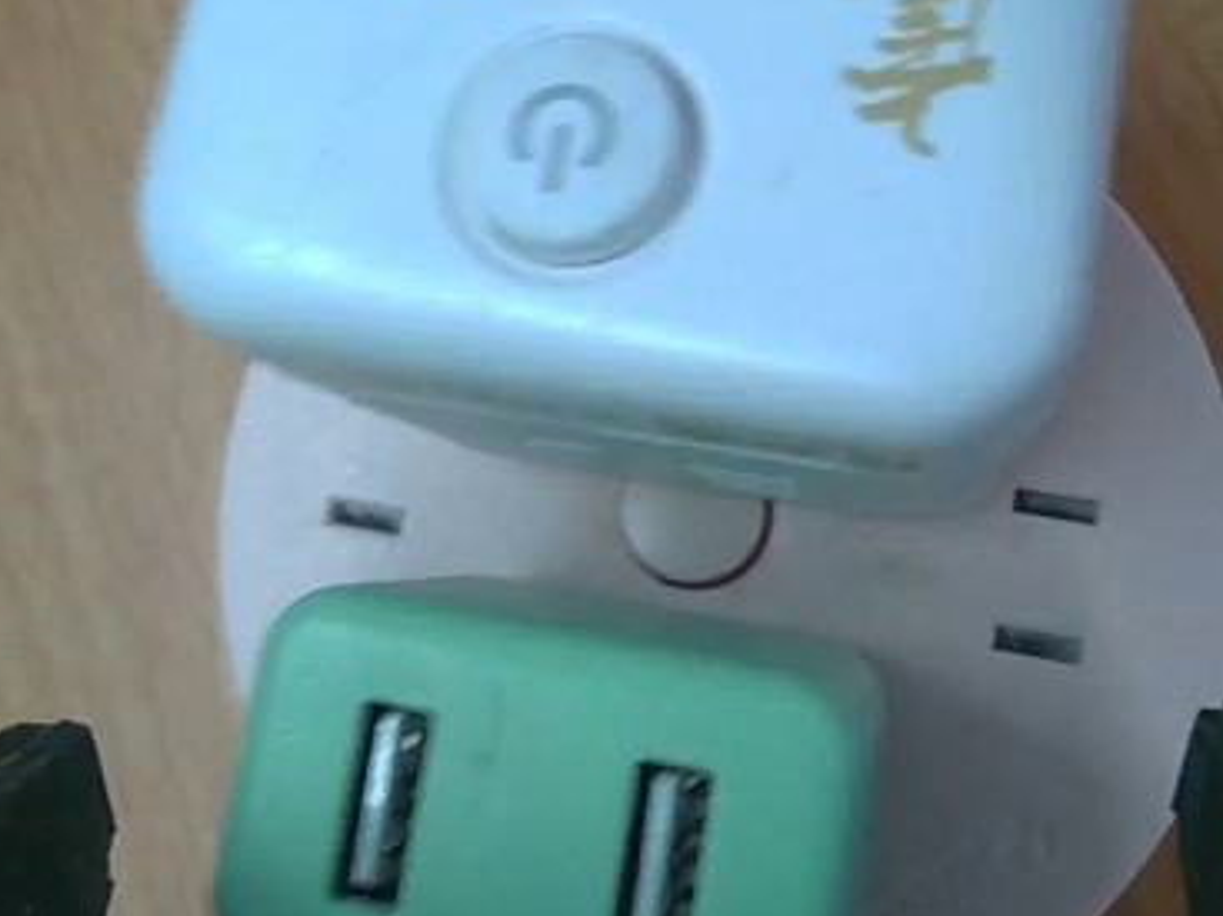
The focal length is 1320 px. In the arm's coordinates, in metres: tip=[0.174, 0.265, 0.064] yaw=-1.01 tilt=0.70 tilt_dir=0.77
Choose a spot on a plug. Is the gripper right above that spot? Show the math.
Plug: at (554, 824)
Where the gripper would land: (638, 794)
Error right in the image ≈ -0.002 m
Error up in the image ≈ 0.001 m
Image right, in the arm's axes = (cos(yaw), sin(yaw)) = (cos(-1.01), sin(-1.01)) = (0.532, -0.847)
Image up, in the arm's axes = (-sin(yaw), cos(yaw)) = (0.847, 0.532)
Move = error right × image right + error up × image up = -0.002 × (0.532, -0.847) + 0.001 × (0.847, 0.532) = (0.000, 0.002) m
Target = tip + move = (0.174, 0.265) + (0.000, 0.002) = (0.174, 0.267) m
Distance to move = √(0.000² + 0.002²) = 0.002 m
Lined up (within 0.02 m)? 0.002 < 0.02, so yes
